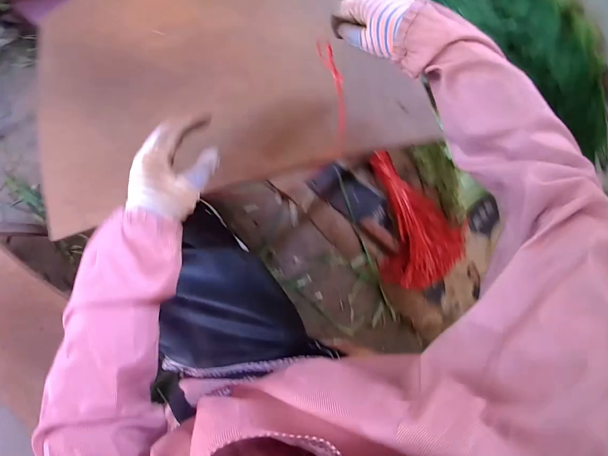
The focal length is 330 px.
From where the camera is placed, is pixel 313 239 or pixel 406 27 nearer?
pixel 406 27

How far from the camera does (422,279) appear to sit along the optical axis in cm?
76.9

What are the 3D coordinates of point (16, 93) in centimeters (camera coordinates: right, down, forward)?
(-104.6, -55.2, 79.9)

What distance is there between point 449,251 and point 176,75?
2.439 ft

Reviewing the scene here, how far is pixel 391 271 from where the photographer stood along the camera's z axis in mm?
816

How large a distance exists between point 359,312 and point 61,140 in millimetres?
774

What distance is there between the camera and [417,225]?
0.79m

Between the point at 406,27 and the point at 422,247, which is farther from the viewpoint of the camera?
the point at 422,247

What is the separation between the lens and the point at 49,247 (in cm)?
87.0

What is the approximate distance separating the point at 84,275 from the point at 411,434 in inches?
11.44

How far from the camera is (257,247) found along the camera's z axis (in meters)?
0.81

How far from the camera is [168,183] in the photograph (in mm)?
280

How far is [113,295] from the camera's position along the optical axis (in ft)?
0.80

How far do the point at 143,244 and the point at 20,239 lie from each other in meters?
0.78

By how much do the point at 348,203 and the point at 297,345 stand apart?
0.47 m

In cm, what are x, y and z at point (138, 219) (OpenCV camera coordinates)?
(-14.8, -0.9, 26.8)

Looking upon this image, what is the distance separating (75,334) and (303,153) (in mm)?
327

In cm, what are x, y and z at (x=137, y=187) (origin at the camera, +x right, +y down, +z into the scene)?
(-15.5, -4.1, 27.7)

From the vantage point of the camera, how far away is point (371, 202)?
83.0cm

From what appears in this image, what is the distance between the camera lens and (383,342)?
0.84 metres
